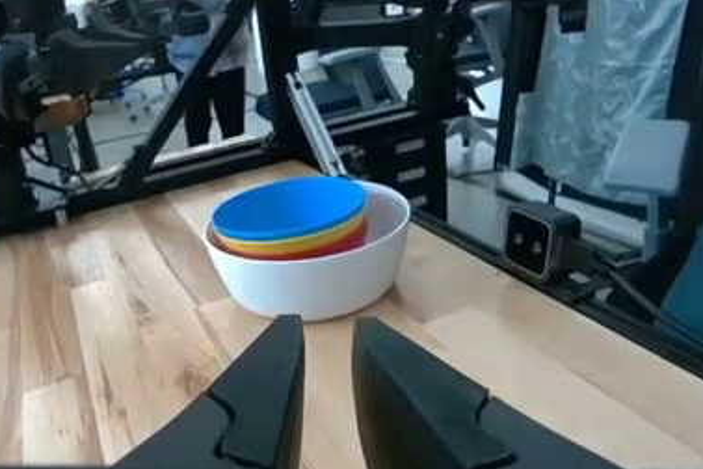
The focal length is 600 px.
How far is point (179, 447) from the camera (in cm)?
6.2
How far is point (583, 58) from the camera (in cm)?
226.3
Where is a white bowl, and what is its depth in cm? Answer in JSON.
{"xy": [320, 289], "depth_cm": 41.8}
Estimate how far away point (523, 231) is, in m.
0.437
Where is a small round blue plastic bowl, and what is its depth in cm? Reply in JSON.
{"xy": [292, 207], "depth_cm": 52.0}
